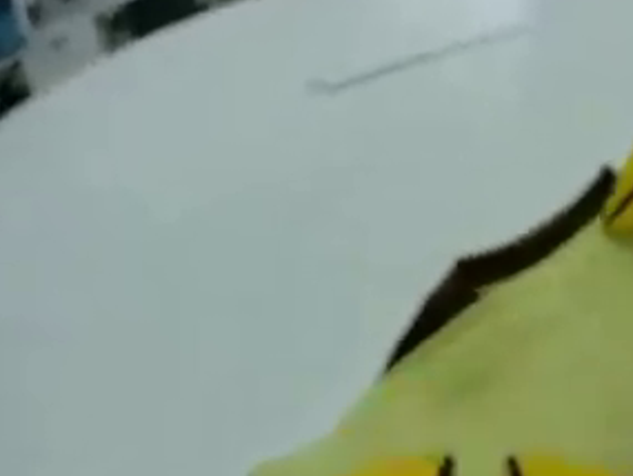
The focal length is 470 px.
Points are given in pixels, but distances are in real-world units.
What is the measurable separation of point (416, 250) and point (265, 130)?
0.705 ft

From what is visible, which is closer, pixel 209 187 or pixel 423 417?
pixel 423 417

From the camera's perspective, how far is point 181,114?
501mm

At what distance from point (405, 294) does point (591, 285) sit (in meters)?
0.097

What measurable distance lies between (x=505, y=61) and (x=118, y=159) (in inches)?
16.25

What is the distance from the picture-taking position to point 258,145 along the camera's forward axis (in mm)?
402

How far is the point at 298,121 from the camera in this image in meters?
0.418

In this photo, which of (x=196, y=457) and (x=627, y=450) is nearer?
(x=627, y=450)

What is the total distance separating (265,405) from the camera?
0.216 metres

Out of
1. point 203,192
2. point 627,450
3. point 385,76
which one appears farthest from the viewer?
point 385,76

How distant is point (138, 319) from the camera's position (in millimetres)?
283

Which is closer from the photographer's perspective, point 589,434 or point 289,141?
point 589,434

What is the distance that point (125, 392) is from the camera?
243 millimetres

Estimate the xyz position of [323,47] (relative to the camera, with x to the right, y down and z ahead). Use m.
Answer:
(-0.003, -0.233, 0.559)

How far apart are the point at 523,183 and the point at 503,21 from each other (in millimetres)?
362

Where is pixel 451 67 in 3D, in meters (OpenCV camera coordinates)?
(0.129, -0.174, 0.446)

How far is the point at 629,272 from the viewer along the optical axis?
0.665ft

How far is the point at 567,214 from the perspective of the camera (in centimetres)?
23.1

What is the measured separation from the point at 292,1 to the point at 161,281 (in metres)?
0.679

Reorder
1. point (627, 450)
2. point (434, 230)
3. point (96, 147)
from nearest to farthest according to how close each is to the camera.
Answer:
point (627, 450) → point (434, 230) → point (96, 147)

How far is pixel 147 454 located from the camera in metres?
0.211

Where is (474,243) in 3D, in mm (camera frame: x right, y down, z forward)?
(89, 3, 258)
